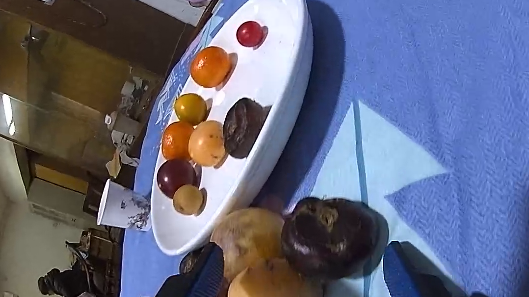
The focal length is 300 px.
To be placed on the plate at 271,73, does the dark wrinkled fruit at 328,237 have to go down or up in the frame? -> up
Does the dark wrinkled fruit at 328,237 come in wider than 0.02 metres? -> Yes
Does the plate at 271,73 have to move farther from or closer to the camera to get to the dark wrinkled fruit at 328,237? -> closer
